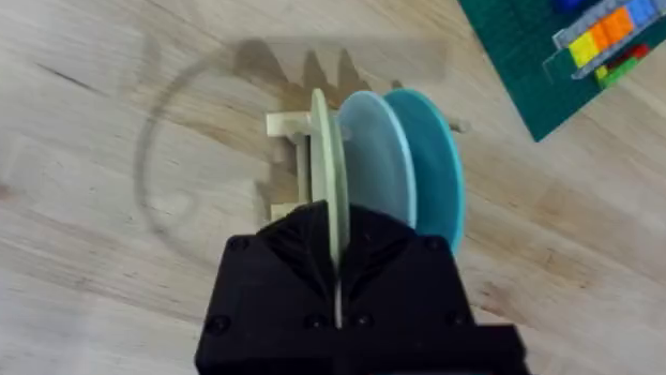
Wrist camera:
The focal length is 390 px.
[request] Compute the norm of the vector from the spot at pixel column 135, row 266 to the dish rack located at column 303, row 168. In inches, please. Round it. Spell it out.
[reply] five inches
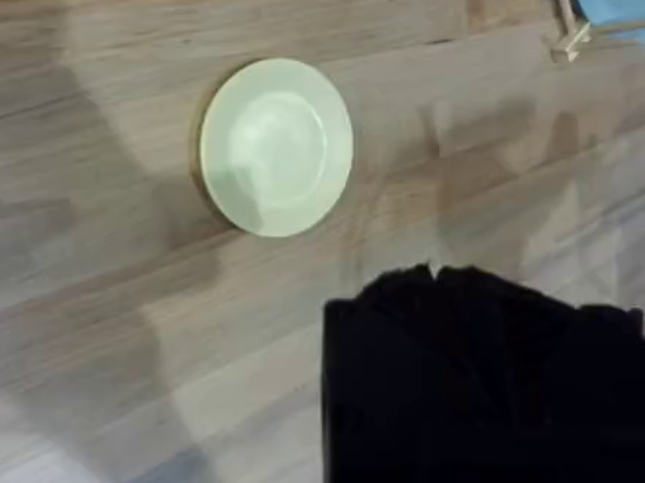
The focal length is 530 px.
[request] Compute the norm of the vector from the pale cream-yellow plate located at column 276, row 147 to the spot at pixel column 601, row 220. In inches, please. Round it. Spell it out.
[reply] eighteen inches
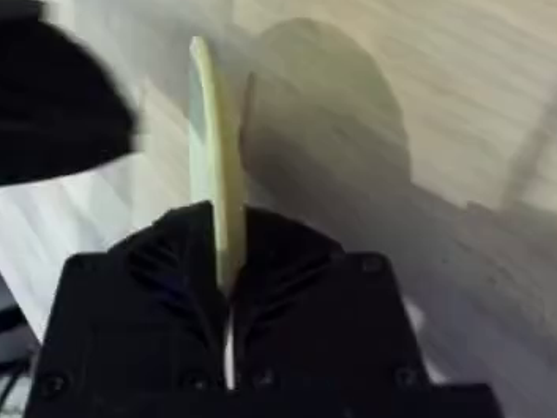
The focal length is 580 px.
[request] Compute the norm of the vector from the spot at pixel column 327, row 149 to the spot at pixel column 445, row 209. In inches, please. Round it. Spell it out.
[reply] two inches
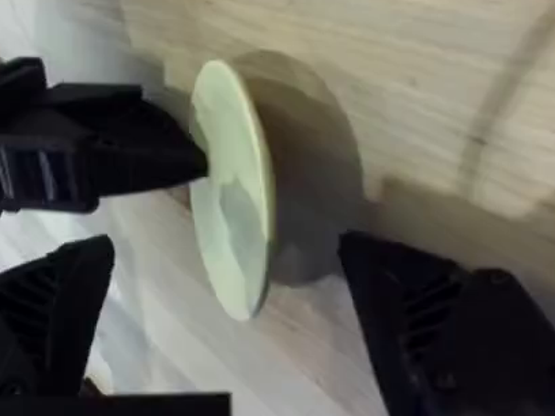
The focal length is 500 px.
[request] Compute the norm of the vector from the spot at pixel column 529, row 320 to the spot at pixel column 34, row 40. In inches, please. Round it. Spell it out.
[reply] fifteen inches
